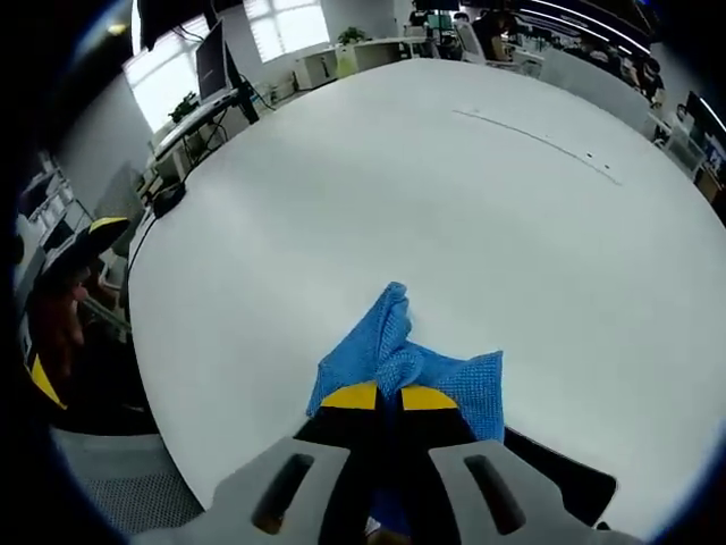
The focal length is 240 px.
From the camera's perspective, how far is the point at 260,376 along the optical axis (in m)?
0.145

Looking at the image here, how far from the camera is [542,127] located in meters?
0.275

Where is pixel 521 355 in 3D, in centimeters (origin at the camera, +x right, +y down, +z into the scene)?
(9.2, 5.1, 12.4)

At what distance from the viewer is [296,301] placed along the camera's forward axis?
6.77 inches

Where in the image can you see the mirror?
[560,477]

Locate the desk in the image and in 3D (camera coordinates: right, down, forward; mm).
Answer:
[453,206], at (69, -61, 197)

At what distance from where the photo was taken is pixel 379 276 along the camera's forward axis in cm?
17.2

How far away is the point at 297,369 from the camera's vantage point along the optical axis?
0.144 m

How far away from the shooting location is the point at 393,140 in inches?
10.87

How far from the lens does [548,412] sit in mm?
100

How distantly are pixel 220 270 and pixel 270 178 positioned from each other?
144 mm

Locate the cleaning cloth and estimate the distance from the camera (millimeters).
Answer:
(393, 357), 105 millimeters

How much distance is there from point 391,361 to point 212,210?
1.057 feet

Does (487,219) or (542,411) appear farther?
(487,219)

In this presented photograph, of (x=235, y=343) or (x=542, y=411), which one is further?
(x=235, y=343)

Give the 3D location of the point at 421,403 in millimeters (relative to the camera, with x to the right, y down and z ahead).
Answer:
(18, 50, 81)

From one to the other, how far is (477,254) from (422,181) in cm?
9.9

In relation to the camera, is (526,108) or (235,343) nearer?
(235,343)

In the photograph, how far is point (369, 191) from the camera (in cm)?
22.4

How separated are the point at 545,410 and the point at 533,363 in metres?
0.033
